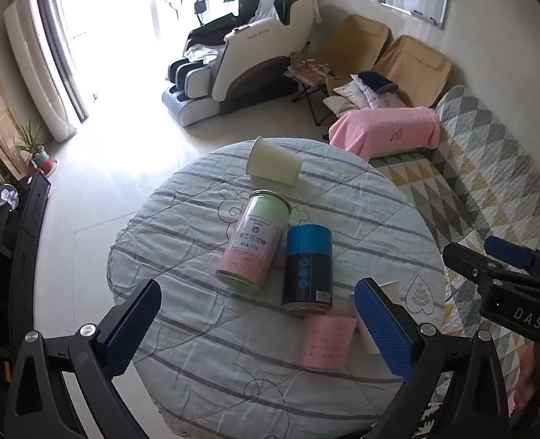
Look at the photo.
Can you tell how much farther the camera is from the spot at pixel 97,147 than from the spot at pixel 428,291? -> approx. 4.0 ft
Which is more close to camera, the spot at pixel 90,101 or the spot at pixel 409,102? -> the spot at pixel 409,102
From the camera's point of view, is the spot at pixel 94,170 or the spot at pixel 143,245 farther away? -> the spot at pixel 94,170
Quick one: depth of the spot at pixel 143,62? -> approx. 6.8 ft
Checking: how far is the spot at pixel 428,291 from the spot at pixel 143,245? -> approx. 1.6 ft
